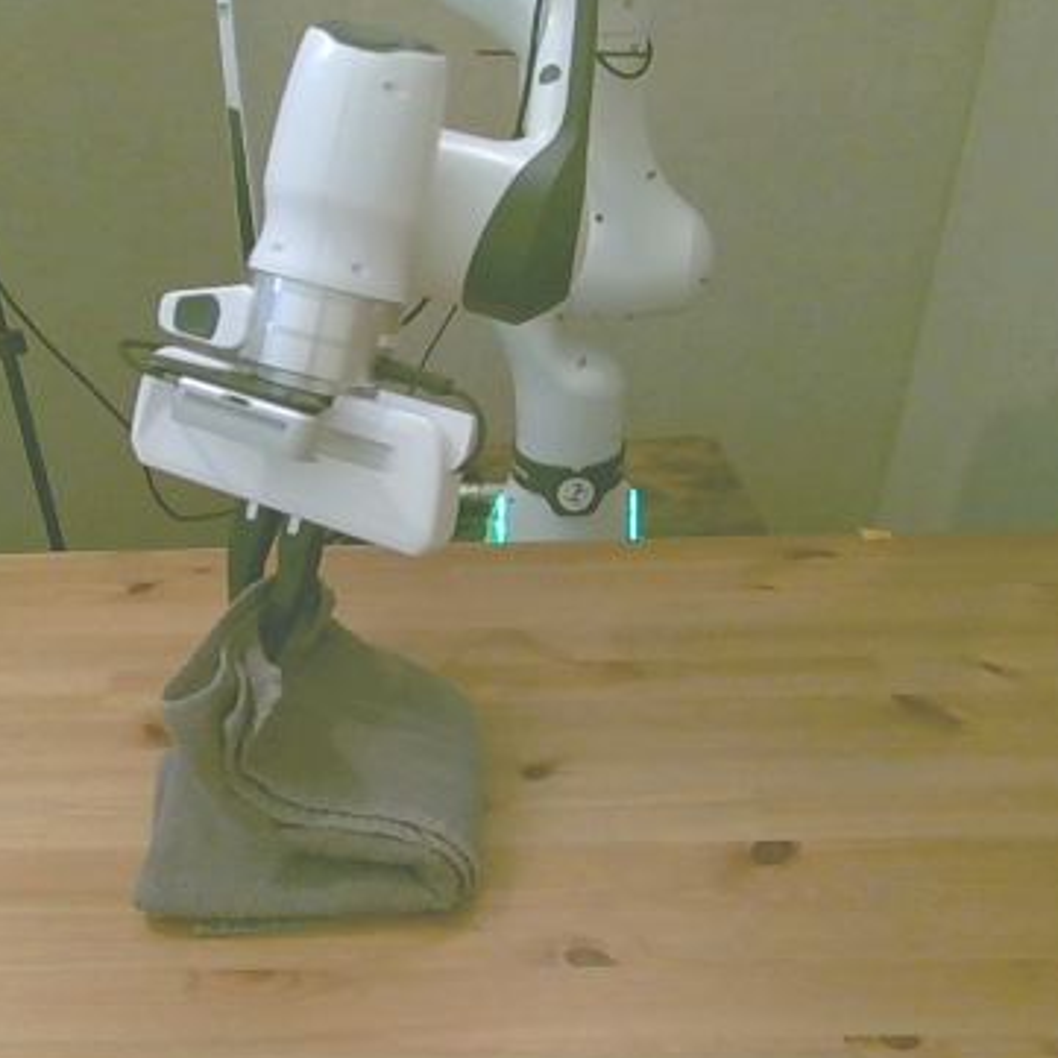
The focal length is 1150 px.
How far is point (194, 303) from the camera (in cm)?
62.9
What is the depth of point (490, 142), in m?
0.660
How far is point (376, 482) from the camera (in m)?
0.621
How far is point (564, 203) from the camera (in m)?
0.644
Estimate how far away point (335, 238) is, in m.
0.584
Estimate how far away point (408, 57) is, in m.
0.568
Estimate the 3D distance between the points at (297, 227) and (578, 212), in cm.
17.0
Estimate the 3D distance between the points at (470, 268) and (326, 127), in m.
0.126
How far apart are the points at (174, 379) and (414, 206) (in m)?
0.169
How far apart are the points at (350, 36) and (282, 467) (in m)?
0.218
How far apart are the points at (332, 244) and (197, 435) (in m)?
0.140
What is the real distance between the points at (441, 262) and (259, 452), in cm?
15.2
